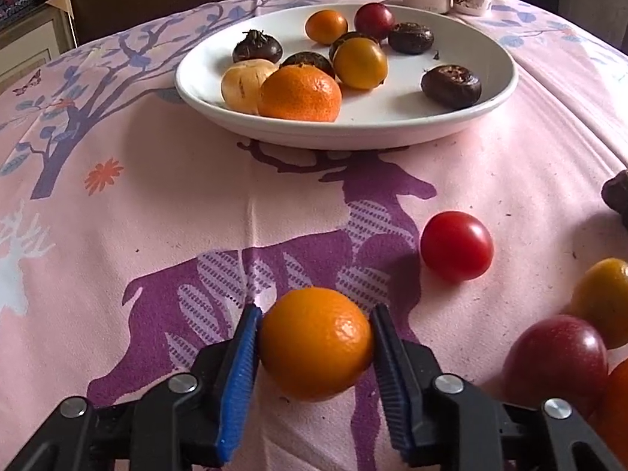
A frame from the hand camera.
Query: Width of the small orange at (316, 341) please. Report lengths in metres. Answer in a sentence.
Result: From the image, the width of the small orange at (316, 341) is estimated at 0.034 metres.
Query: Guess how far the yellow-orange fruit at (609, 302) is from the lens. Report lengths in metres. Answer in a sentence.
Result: The range from the camera to the yellow-orange fruit at (609, 302) is 0.102 metres.
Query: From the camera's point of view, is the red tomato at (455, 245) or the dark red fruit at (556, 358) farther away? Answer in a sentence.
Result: Comparing the red tomato at (455, 245) and the dark red fruit at (556, 358), the more distant object is the red tomato.
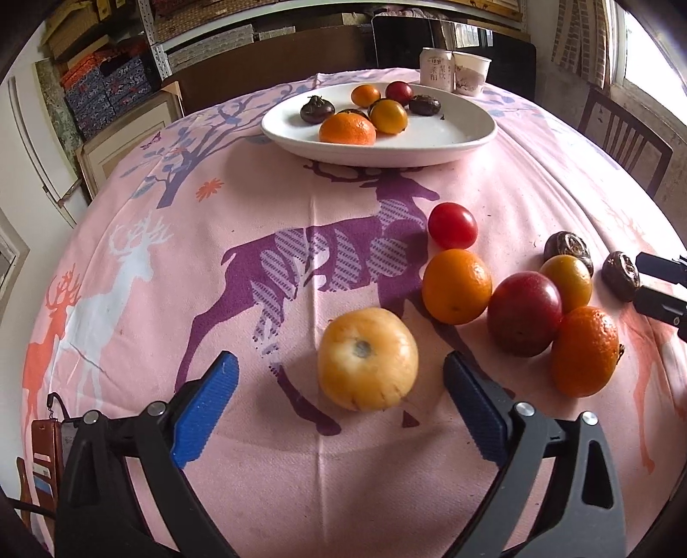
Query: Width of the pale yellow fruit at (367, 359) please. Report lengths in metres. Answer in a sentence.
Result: From the image, the width of the pale yellow fruit at (367, 359) is estimated at 0.039 metres.
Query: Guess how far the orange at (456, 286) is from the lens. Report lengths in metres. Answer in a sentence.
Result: The range from the camera to the orange at (456, 286) is 0.107 metres.
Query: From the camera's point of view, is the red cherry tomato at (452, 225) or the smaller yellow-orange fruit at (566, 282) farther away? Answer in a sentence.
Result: Comparing the red cherry tomato at (452, 225) and the smaller yellow-orange fruit at (566, 282), the more distant object is the red cherry tomato.
